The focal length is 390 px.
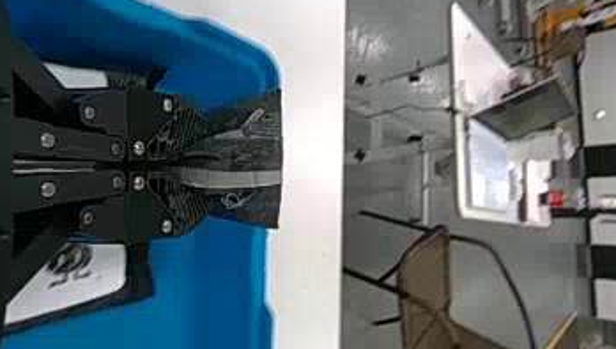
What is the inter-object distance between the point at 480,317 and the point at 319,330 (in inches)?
121.29

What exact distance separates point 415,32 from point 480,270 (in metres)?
1.969

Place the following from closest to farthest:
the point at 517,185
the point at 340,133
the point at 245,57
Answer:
the point at 245,57, the point at 340,133, the point at 517,185

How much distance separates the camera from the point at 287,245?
16.59 inches

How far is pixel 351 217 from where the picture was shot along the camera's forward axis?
1813 millimetres

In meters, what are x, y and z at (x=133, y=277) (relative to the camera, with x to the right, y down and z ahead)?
(-0.119, 0.070, 0.274)

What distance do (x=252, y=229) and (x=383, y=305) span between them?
1889mm

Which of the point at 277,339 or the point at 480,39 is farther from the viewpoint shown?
the point at 480,39

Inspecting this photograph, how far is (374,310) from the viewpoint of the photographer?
6.429 feet

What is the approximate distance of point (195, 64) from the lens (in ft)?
0.972

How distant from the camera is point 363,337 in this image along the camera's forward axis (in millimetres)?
1876

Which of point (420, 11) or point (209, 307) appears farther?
point (420, 11)

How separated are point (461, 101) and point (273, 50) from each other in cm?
71.2

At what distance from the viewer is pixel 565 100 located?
0.984 metres

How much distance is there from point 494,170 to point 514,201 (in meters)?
0.222

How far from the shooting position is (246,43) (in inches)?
11.43

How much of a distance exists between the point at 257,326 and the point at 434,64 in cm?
106.0

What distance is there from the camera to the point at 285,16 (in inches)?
17.22

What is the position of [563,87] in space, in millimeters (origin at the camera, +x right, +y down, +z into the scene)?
(649, -220, 920)

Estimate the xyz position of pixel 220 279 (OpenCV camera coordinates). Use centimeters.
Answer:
(-6.9, 8.3, 31.2)

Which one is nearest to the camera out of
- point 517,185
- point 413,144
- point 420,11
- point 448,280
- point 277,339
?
point 277,339

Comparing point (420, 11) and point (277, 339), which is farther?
point (420, 11)

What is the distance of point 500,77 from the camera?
129.9 centimetres
